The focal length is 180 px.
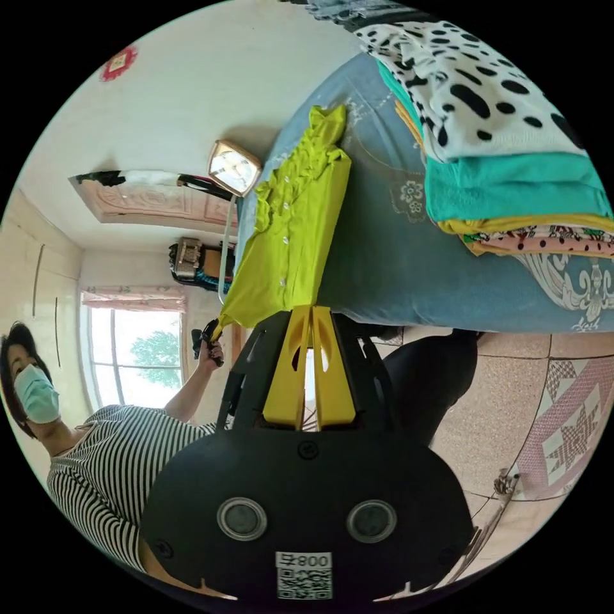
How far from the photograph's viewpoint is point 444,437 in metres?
0.58

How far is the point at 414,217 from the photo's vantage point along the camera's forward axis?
22.5 centimetres

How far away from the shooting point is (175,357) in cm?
291.9

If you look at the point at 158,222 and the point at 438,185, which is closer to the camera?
the point at 438,185

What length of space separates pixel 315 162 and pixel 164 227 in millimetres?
2495

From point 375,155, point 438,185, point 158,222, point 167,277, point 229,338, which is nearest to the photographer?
point 438,185

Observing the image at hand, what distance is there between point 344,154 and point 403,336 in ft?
2.55

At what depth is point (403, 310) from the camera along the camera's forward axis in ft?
0.86

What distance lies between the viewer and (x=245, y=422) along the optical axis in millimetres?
55

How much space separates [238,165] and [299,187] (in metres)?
0.84

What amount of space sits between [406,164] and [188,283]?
3.12m

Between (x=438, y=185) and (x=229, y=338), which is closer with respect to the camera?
(x=438, y=185)

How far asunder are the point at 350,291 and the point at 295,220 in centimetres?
34.3

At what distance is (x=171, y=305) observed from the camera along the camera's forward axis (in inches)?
105.48

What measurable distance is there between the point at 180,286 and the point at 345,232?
11.398 ft

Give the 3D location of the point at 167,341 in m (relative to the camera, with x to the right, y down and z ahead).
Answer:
(-2.756, 0.579, 2.811)

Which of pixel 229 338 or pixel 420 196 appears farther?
pixel 229 338

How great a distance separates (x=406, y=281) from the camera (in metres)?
0.24

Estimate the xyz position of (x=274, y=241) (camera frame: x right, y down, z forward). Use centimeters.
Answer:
(-13.5, -26.3, 64.1)

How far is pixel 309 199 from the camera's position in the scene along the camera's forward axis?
464 millimetres

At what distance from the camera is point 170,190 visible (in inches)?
48.35

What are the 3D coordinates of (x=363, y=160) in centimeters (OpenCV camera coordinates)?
(11.6, -32.7, 30.0)

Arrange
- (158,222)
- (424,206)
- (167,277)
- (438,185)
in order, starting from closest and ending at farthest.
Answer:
(438,185)
(424,206)
(158,222)
(167,277)
